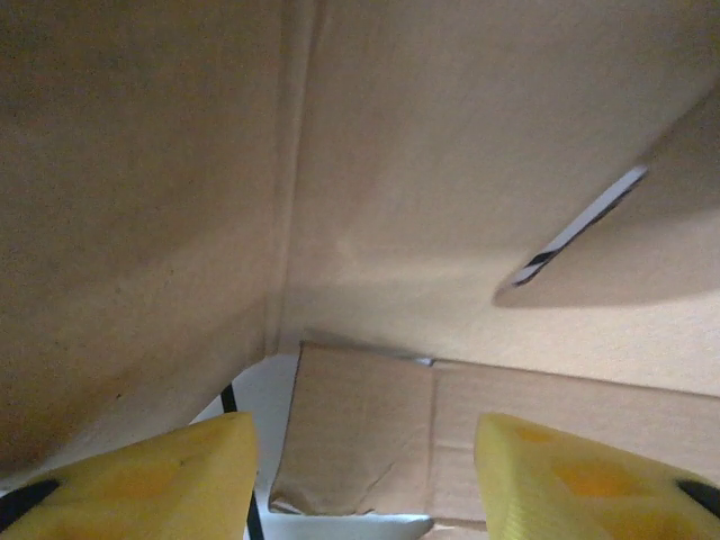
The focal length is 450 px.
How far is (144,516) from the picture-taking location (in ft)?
0.186

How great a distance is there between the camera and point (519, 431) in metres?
0.080

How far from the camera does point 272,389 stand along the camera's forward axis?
0.137 meters

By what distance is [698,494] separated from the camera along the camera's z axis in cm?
6.0

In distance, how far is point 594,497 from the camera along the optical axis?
60 millimetres

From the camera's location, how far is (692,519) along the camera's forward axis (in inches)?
2.19

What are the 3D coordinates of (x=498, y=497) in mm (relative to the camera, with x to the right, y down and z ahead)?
(25, 41, 80)

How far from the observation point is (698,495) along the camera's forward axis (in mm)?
60

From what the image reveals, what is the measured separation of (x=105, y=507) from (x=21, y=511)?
0.011m

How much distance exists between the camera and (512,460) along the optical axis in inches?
2.84

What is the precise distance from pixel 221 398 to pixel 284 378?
20 mm

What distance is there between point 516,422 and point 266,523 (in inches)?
3.27

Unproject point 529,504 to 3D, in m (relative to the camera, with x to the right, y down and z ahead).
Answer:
(0.026, 0.035, 0.066)

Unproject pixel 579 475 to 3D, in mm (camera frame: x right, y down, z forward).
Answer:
(36, 33, 71)

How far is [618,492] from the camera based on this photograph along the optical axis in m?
0.068
